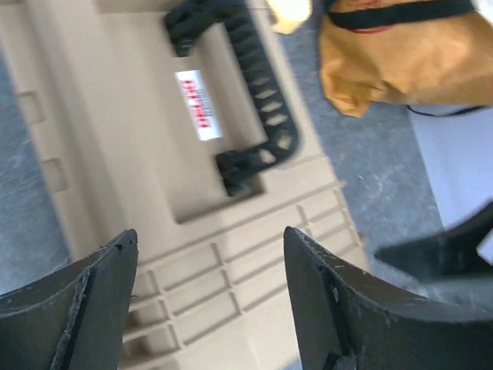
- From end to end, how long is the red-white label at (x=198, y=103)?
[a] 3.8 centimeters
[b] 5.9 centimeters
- b
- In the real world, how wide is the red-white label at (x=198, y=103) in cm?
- 1.8 centimeters
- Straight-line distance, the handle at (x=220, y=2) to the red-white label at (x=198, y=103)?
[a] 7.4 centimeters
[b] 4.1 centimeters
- a
